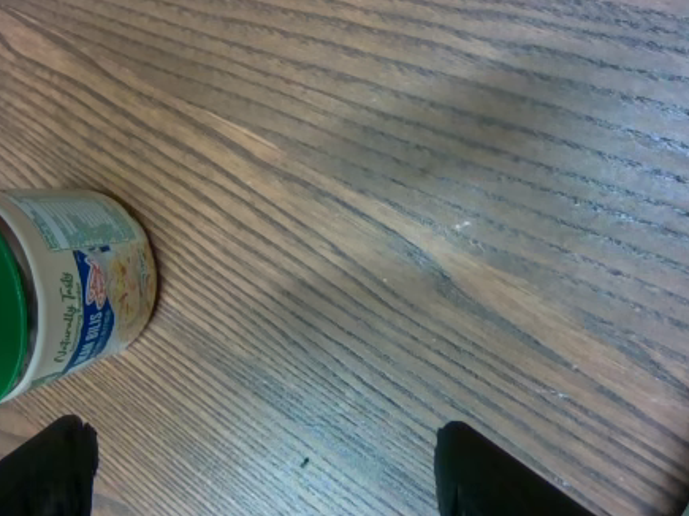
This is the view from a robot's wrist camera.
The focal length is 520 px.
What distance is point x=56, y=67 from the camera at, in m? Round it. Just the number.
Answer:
0.19
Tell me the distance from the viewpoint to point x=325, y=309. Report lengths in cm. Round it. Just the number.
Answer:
17
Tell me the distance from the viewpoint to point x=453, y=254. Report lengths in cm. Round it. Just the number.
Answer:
16
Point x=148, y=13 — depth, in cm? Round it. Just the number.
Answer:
18
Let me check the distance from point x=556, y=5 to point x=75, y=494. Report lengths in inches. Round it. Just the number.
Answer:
6
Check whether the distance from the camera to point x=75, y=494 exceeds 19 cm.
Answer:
Nope.
